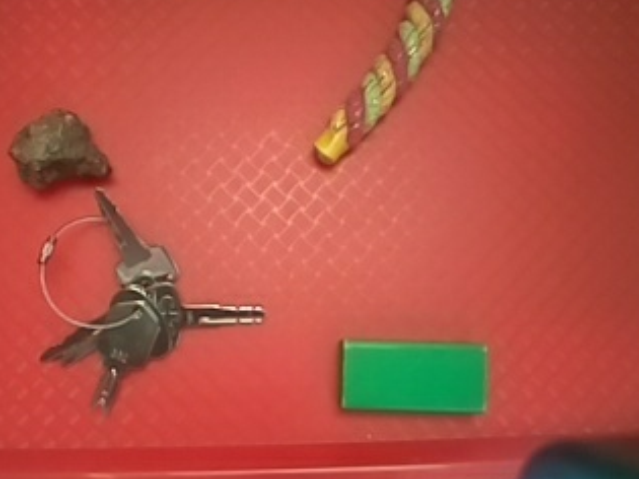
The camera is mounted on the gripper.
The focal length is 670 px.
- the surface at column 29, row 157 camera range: 26.4 centimetres
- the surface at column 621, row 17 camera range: 32.6 centimetres
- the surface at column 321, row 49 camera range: 31.1 centimetres
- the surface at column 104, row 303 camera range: 28.4 centimetres
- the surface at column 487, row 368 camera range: 29.1 centimetres
